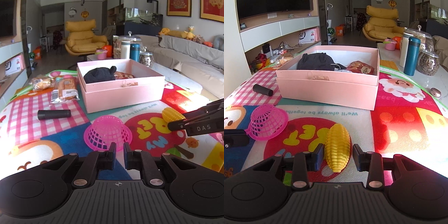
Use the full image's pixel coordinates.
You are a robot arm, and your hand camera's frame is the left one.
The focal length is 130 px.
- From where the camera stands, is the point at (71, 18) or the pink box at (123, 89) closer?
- The pink box at (123, 89)
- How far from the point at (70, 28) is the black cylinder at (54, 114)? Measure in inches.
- 102.8 in
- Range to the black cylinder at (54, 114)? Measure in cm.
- 25.3 cm
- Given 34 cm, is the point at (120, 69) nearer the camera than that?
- Nope
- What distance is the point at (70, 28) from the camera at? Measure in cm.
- 211.2 cm
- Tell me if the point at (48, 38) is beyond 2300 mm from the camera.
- Yep
